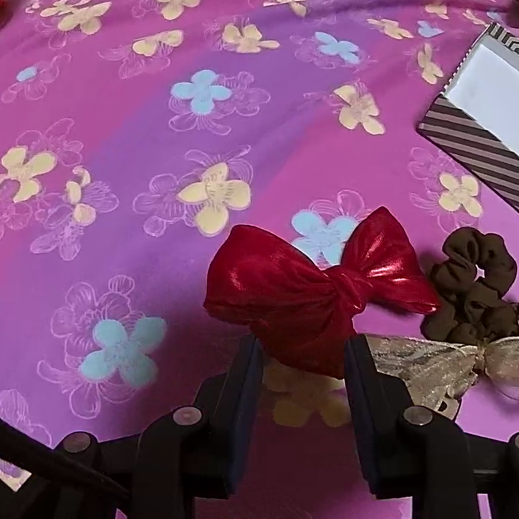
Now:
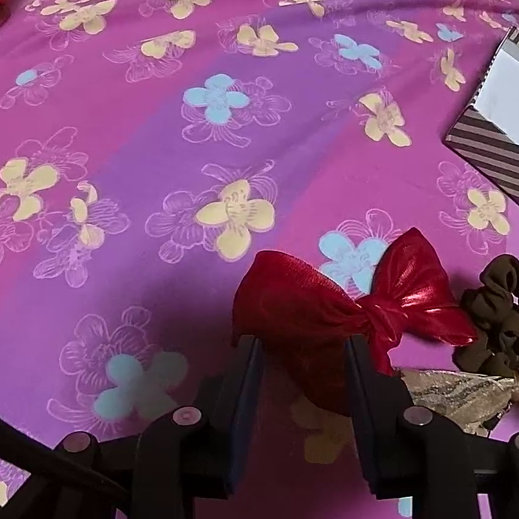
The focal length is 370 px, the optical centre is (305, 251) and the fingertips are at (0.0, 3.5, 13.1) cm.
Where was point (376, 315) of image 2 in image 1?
[342, 283]
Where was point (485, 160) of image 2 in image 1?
[457, 147]
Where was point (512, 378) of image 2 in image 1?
[476, 345]
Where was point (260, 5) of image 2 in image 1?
[245, 5]
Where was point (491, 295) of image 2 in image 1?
[454, 265]
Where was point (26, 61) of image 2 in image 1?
[26, 59]
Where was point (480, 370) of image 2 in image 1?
[446, 339]
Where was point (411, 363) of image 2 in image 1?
[378, 331]
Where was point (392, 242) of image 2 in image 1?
[362, 221]
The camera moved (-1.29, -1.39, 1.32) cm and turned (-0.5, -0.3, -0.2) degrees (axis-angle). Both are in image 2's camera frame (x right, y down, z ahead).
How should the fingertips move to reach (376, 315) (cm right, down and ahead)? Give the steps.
Match in image 1: (342, 283)
Lens distortion: small
Corrected for the turn = (342, 283) rotated by (0.5, 0.3, 0.2) degrees = (344, 280)
Parallax in y = 280 - 315 = -35 px
Pixels from centre = 280 - 251 = 29 px
Depth = (focal length × move down - pixels from centre × move ahead) / parallax = (370 × (-1.39) - 29 × 1.32) / (-35) = (-514.3 - 38.28) / (-35) = -552.58 / (-35) = 15.8 cm
Right of the camera = (x - centre x) × depth / focal length = (376 - 305) × 15.8 / 370 = 3.0 cm
Down from the camera = (y - centre y) × depth / focal length = (315 - 251) × 15.8 / 370 = 2.7 cm
Offset = (right, down, depth) - fingertips = (3.0, 2.7, 15.8) - (0.0, 3.5, 13.1) = (3.0, -0.8, 2.7) cm
Between the fingers? no
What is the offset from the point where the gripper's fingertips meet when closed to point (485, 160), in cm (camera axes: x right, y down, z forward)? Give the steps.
Match in image 1: (457, 147)
Lens distortion: too large to triangulate
Estimated depth ≈ 22.0 cm
Right of the camera ≈ 11.9 cm
Down from the camera ≈ -6.1 cm
Offset = (right, down, depth) - fingertips = (11.9, -6.1, 22.0) - (0.0, 3.5, 13.1) = (11.9, -9.6, 8.9) cm
Between the fingers? no
